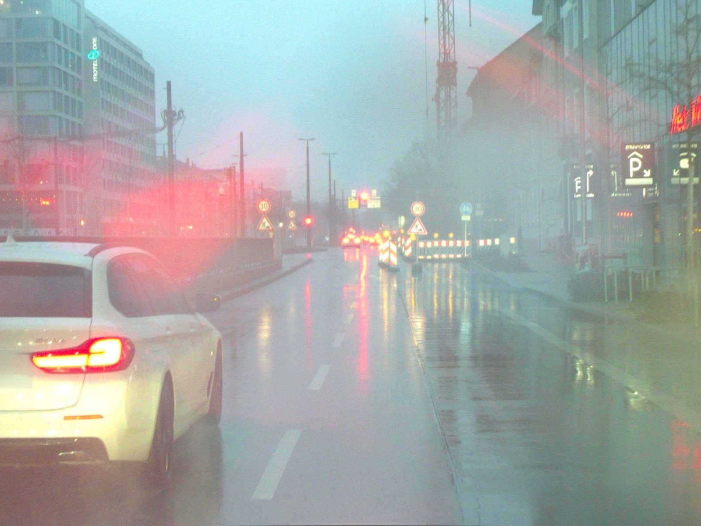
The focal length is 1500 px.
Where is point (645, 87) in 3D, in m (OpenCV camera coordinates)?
(5.15, -3.04, 26.19)

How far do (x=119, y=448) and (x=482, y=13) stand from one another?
5748 cm

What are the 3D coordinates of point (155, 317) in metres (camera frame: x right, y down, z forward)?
(-0.98, 0.27, 7.57)

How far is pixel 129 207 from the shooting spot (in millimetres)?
7338

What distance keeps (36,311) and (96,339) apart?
33 centimetres

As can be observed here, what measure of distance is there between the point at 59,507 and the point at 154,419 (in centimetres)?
62

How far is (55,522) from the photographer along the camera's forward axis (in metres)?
7.17

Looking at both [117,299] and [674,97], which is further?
[674,97]

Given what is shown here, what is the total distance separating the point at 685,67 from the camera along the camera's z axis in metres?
27.0

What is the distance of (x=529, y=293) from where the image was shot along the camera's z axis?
63.9 metres

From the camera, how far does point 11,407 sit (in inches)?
285

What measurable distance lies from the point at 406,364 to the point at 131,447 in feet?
188

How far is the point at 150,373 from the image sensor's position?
7343 mm

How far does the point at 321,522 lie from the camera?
26.5 feet

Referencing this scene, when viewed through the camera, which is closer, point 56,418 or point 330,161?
point 56,418

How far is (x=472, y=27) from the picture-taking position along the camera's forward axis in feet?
208

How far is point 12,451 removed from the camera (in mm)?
7181

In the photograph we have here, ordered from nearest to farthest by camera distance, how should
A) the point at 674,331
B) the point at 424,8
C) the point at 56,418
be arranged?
1. the point at 56,418
2. the point at 674,331
3. the point at 424,8

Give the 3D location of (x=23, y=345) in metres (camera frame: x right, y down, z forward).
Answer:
(-1.59, 0.40, 7.30)

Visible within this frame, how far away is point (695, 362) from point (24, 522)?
67.5ft

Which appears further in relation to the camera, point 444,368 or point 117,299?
point 444,368

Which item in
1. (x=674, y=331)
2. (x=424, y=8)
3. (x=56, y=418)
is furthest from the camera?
(x=424, y=8)

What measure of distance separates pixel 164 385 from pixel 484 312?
65.4 metres
